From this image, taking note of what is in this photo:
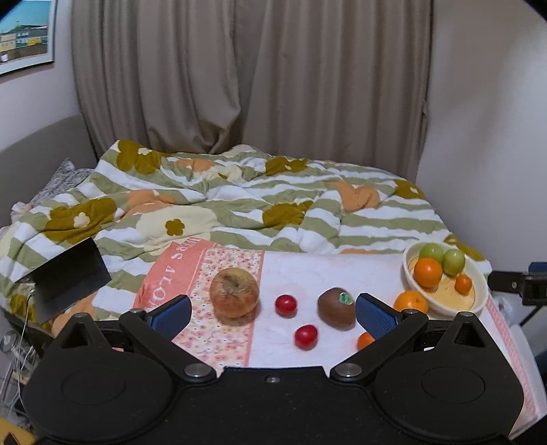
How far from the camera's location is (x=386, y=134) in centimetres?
140.9

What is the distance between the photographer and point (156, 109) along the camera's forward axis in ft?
3.991

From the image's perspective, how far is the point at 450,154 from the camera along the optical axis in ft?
3.365

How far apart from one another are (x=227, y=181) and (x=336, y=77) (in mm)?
856

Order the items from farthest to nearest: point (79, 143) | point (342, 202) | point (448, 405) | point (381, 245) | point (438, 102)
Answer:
point (79, 143), point (438, 102), point (342, 202), point (381, 245), point (448, 405)

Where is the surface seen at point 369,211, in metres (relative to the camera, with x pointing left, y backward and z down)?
(-0.389, -0.997, -0.114)

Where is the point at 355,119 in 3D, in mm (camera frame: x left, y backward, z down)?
(-484, -1361, -712)

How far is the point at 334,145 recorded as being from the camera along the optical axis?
57.70 inches

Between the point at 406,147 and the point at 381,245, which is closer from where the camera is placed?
the point at 381,245

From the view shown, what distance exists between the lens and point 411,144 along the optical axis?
1.332 meters

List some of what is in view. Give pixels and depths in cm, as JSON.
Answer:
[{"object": "bowl", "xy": [479, 294], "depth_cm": 37.4}, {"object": "striped flowered quilt", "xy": [239, 205], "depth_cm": 94.7}, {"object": "dark box", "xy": [68, 274], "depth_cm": 63.5}, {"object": "apple", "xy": [234, 297], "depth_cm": 33.3}, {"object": "kiwi", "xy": [336, 307], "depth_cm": 34.6}]

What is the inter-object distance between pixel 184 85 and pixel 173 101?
111mm

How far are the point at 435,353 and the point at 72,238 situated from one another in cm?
104.9

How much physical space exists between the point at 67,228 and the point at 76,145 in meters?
0.800

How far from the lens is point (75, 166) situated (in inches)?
45.17

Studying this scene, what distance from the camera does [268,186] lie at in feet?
3.622

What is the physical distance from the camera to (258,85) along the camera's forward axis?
1232 mm

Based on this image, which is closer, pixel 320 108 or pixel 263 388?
pixel 263 388
